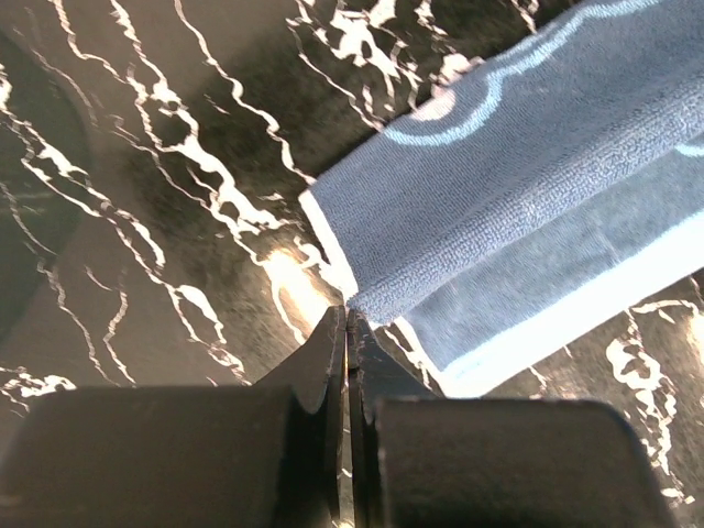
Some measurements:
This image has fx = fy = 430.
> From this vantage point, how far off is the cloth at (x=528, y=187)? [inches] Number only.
5.5
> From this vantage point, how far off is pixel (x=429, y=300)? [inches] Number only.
9.1
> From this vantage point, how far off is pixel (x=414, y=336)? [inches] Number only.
9.6
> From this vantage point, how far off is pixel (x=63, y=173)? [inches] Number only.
8.6
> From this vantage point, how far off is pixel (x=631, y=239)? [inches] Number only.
9.0
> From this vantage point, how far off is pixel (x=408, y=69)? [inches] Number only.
8.4
